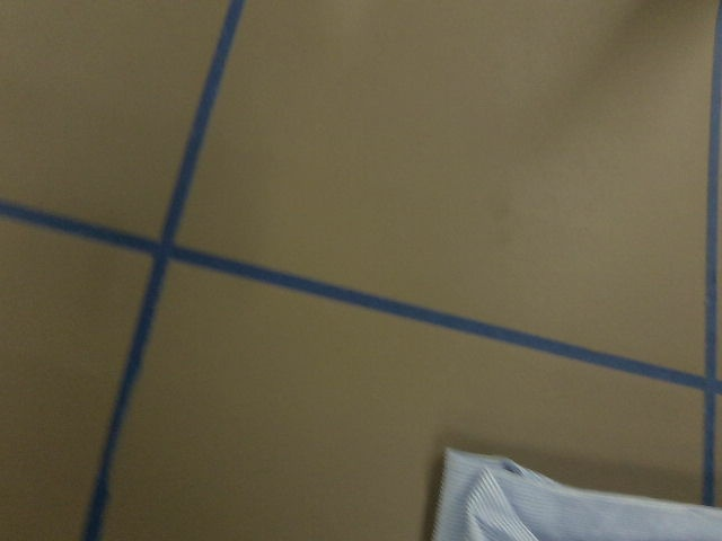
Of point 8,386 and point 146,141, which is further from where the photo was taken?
point 146,141

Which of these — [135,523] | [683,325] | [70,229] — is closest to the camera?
[135,523]

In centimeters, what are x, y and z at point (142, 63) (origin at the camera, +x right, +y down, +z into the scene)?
(-17.7, -17.0, 42.3)

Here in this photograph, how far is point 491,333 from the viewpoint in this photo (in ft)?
1.271

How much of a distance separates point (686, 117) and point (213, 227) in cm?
40.8

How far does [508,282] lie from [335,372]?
0.483ft

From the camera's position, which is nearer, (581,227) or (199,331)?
(199,331)

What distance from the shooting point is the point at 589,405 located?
38.0 cm

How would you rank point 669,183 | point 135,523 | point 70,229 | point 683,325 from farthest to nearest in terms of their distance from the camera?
point 669,183
point 683,325
point 70,229
point 135,523

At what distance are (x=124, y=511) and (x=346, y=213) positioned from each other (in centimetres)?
25.3

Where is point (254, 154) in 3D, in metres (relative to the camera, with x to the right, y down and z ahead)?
(-0.084, -0.093, 0.410)

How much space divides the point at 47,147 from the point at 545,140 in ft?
1.286

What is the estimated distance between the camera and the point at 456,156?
424 millimetres

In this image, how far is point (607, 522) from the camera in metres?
0.351

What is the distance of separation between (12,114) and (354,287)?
29.4cm

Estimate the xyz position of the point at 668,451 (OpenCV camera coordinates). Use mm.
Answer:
(220, 128, 375)

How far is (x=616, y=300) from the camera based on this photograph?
403 mm

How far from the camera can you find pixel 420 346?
38.1 cm

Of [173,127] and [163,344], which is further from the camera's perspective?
[173,127]

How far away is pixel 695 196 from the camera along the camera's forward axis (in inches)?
16.99

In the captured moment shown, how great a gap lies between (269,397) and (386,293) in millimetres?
112

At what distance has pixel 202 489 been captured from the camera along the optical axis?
0.344 m

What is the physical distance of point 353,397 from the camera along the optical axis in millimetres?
368
